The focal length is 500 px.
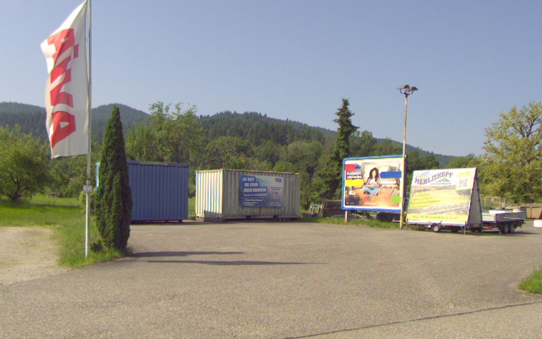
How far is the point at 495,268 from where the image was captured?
12.1m

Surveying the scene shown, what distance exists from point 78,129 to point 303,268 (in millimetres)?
5912

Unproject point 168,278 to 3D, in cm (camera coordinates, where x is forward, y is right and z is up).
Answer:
(887, -187, -192)

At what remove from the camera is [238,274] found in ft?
32.2

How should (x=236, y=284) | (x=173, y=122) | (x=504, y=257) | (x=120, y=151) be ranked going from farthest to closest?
(x=173, y=122) > (x=504, y=257) > (x=120, y=151) > (x=236, y=284)

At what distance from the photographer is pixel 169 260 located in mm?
10972

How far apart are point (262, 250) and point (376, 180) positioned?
15898 mm

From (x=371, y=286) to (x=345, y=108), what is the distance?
2948cm

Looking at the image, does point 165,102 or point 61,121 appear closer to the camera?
point 61,121

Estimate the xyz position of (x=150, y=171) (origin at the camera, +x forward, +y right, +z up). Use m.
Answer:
(23.98, -5.94, -0.08)

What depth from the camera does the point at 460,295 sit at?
905 centimetres

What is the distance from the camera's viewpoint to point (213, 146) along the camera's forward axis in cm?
4369

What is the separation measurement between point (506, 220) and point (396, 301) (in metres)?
20.8

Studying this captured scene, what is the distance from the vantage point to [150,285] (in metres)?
8.26

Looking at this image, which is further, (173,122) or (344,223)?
(173,122)

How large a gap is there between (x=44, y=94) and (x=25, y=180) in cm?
2769

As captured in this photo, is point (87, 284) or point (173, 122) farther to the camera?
point (173, 122)

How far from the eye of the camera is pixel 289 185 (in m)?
30.4

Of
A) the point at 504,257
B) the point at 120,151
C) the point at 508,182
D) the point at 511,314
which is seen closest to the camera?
the point at 511,314

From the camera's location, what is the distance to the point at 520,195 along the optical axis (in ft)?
170

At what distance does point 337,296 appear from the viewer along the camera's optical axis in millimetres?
8330

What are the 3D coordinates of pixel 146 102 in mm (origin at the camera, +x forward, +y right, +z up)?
(46225, -11727, 6117)

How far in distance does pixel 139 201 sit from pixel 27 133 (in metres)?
20.8
